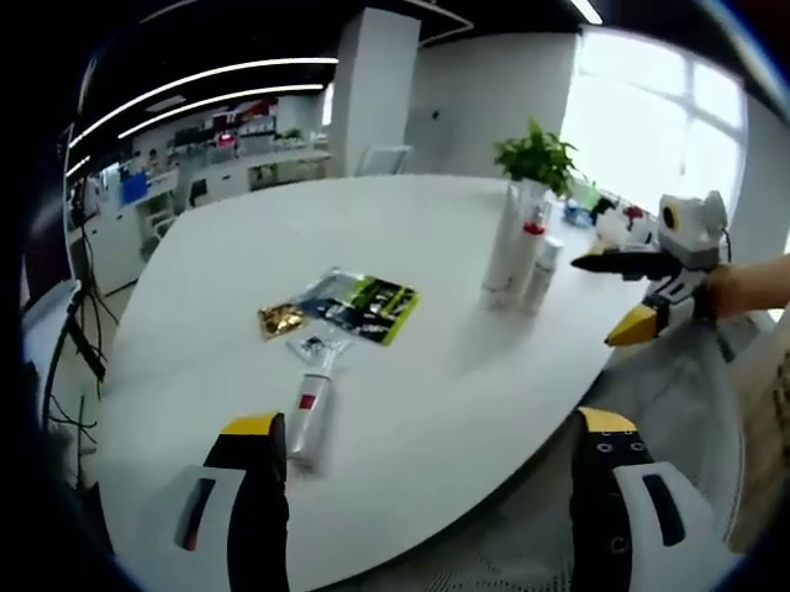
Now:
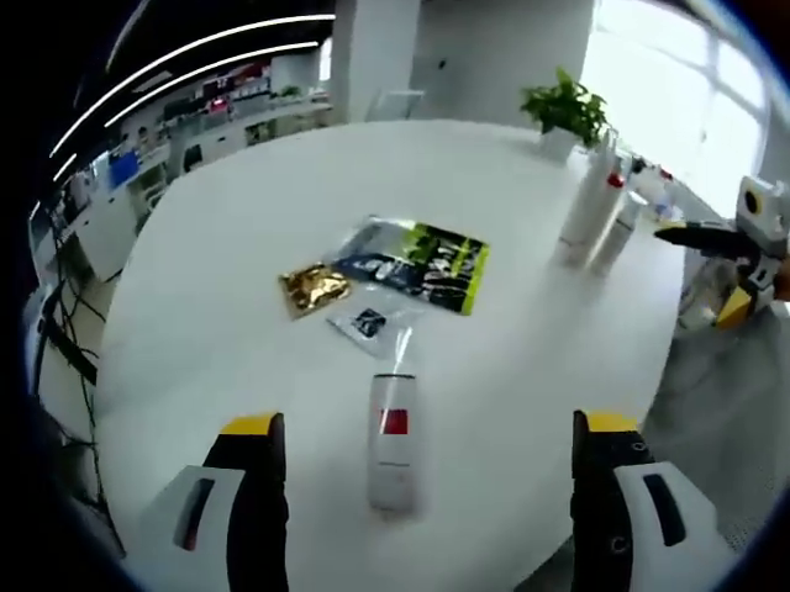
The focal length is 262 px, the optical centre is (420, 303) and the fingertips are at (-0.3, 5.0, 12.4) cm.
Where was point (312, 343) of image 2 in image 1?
[273, 359]
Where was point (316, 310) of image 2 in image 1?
[280, 335]
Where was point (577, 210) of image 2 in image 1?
[494, 259]
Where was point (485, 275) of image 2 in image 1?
[410, 316]
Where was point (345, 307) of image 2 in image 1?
[299, 335]
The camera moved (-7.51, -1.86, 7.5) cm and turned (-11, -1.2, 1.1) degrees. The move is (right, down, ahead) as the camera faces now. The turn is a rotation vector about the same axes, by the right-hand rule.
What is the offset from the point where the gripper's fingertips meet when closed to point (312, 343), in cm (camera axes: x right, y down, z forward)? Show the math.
In image 1: (273, 359)
Lens distortion: too large to triangulate
Depth by eye ≈ 19.8 cm
Right of the camera ≈ -8.7 cm
Down from the camera ≈ 3.2 cm
From the fingertips = (right, down, depth) − fingertips = (-8.7, 3.2, 19.8) − (-0.3, 5.0, 12.4) = (-8.4, -1.8, 7.4) cm
Between the fingers? no
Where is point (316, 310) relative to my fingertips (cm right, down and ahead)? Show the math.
In image 1: (280, 335)
Lens distortion: too large to triangulate
Depth by eye ≈ 22.0 cm
Right of the camera ≈ -9.3 cm
Down from the camera ≈ 0.6 cm
From the fingertips = (right, down, depth) − fingertips = (-9.3, 0.6, 22.0) − (-0.3, 5.0, 12.4) = (-9.0, -4.4, 9.6) cm
Between the fingers? no
